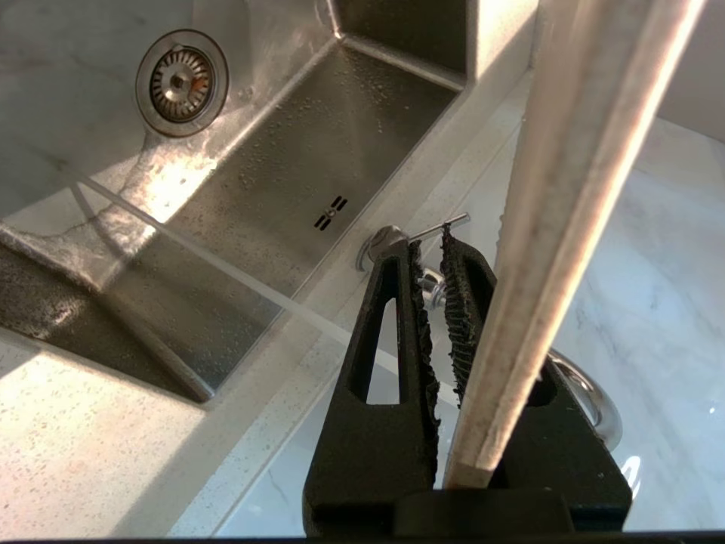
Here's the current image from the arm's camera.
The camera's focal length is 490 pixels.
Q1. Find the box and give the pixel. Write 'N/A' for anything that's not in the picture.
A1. N/A

Q2. Point to the steel sink, then give the depth in centimeters. Write 'N/A' for anything that's not in the picture.
A2. [264, 189], 60.6 centimeters

Q3. Give a pixel on a drain, and its distance along the optical axis in centimeters. Write 'N/A' for anything that's not in the picture.
A3. [180, 82], 54.1 centimeters

